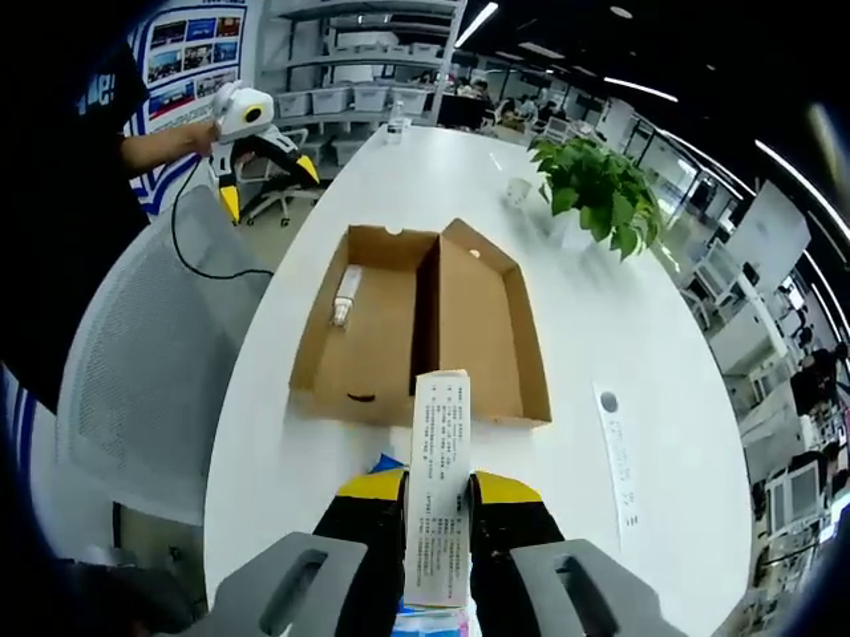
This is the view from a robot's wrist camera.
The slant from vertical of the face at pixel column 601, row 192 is 11 degrees.
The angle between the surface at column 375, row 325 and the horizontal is 1 degree.
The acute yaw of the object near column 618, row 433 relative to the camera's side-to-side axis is 90 degrees.
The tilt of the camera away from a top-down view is 40 degrees.
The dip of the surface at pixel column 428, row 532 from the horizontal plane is 21 degrees.
